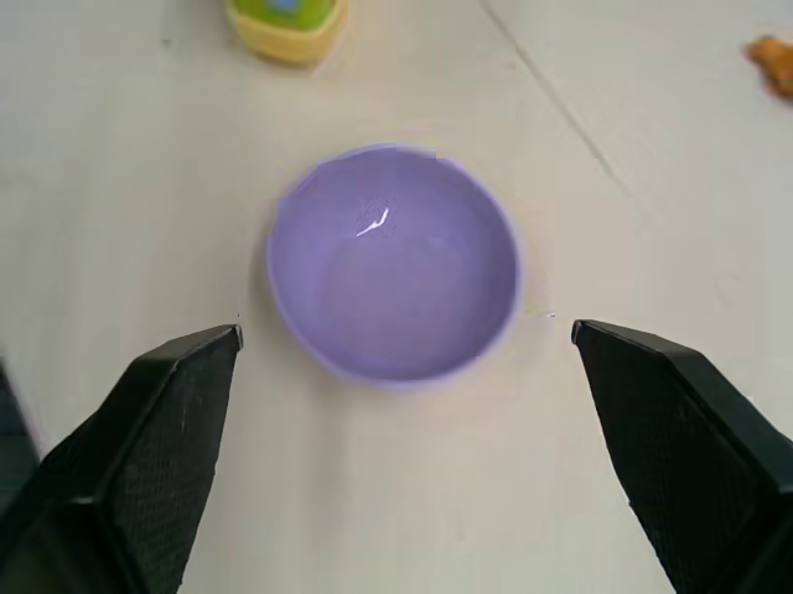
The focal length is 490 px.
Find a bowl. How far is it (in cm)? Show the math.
Location: (394, 266)
Edge pixels: (306, 176), (479, 355)
Size in the image = √((479 - 306)² + (355 - 176)²) = 249 px
Real size ≈ 12.9 cm
Depth = focal length · real size / size in the image = 490 · 12.9 / 249 = 25.4 cm
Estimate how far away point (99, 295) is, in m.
0.251
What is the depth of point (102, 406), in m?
0.066
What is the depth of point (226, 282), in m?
0.266
